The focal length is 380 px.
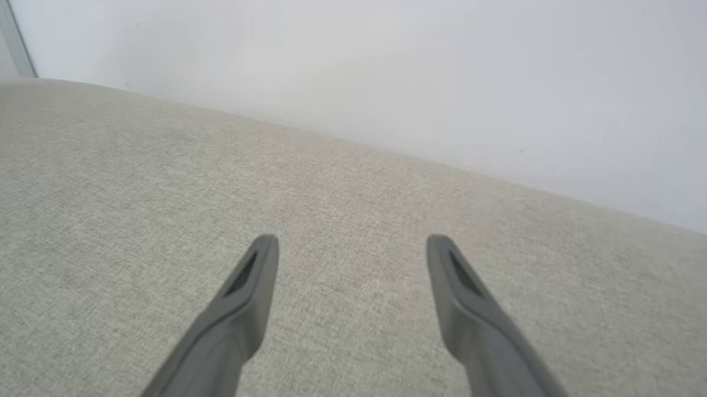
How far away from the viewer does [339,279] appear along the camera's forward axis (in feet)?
0.64

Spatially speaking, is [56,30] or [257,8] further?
[56,30]

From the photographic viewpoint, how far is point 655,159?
42.5cm

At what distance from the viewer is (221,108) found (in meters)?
0.62

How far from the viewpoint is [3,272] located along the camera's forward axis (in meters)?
0.18

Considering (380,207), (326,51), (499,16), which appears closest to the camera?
(380,207)

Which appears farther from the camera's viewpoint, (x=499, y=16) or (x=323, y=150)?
(x=499, y=16)

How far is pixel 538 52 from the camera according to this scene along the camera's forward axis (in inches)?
16.68

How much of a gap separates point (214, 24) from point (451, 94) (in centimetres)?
35.7

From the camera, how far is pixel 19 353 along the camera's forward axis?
14.6 cm

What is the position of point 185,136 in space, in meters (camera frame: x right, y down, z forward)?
(-0.152, -0.056, 0.341)

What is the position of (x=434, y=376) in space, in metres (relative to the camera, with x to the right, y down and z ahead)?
(0.034, 0.075, 0.152)

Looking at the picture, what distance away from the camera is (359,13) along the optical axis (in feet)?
1.56

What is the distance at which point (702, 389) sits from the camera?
0.16 m

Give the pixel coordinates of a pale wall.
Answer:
(396, 45)

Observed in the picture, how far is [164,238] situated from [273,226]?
63 millimetres

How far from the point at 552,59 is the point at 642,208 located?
0.21 meters

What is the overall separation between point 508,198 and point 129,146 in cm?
31.2
